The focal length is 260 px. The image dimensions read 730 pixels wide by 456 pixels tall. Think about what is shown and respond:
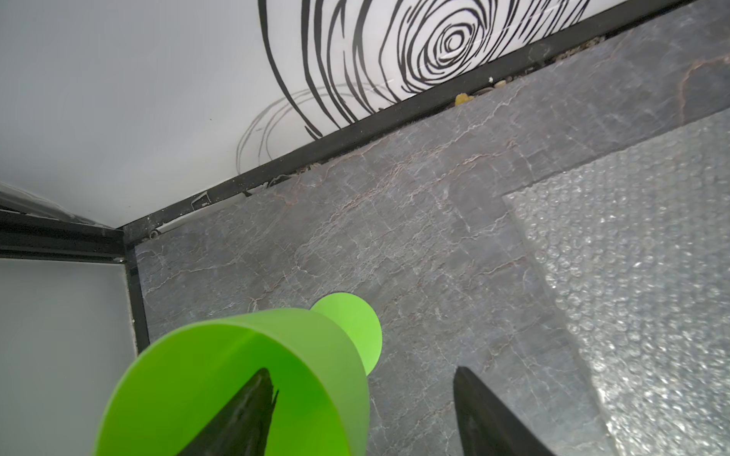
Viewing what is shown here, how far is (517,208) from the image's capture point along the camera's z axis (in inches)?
9.07

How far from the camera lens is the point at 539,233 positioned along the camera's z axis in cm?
22.5

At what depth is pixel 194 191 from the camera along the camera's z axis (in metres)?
0.281

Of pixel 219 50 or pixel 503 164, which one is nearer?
pixel 219 50

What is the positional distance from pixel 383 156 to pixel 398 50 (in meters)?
0.087

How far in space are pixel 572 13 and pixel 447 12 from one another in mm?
151

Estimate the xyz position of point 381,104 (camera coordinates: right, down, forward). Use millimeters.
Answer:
(18, -124, 277)

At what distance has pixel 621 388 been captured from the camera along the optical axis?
198 mm

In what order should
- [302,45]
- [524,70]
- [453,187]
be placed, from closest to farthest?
[302,45] < [453,187] < [524,70]

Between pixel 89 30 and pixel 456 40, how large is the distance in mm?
266

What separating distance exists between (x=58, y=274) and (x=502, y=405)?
15.02 inches

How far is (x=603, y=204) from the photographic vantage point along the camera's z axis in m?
0.222

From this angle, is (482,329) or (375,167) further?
(375,167)

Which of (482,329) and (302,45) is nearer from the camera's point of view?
(302,45)

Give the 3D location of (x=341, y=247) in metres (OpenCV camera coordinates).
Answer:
(-0.022, 0.018, 0.245)

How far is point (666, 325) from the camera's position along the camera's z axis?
0.202 meters

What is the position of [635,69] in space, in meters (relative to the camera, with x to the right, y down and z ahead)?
(0.246, -0.136, 0.238)

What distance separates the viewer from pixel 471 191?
0.782ft

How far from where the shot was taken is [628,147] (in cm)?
22.7

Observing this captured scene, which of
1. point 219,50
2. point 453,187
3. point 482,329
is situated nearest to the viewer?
point 219,50

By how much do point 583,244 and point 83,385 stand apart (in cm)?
46.4

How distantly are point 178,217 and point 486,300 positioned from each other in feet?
1.059

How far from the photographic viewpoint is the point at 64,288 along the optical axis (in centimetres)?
25.0
